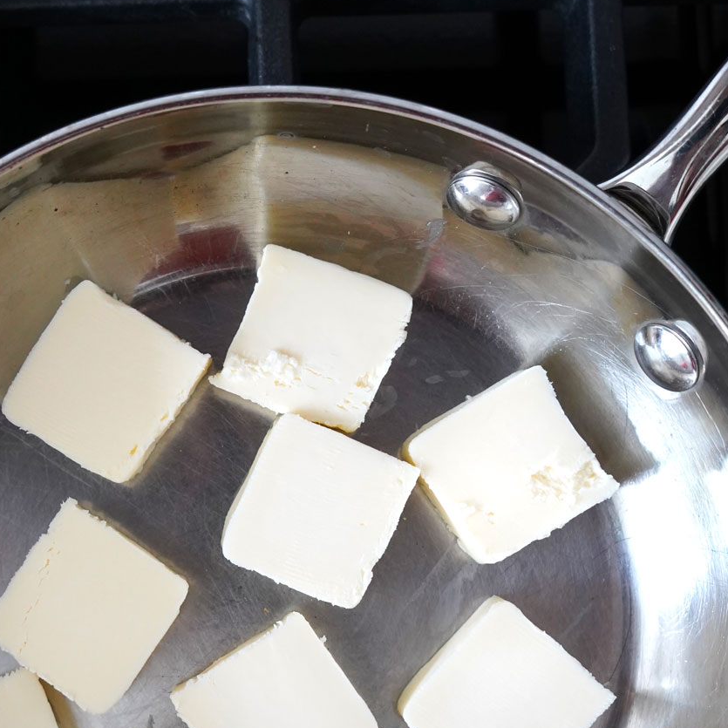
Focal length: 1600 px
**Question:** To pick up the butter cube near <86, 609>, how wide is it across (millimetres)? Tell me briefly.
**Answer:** The butter cube near <86, 609>: about 37 mm.

